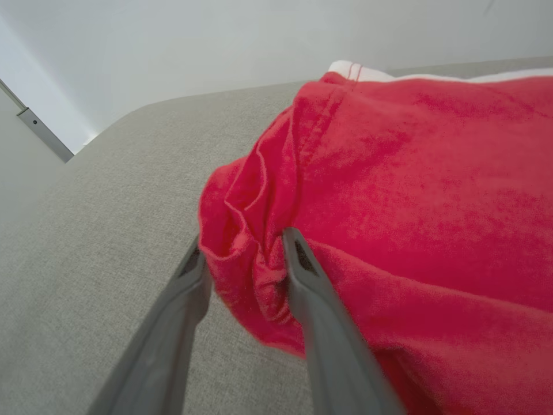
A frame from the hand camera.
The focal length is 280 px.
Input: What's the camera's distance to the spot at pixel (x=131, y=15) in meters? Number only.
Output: 0.58
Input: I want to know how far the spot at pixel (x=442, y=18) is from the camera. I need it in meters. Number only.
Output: 0.39
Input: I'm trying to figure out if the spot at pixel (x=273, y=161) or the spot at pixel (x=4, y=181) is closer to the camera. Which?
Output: spot at pixel (x=273, y=161)
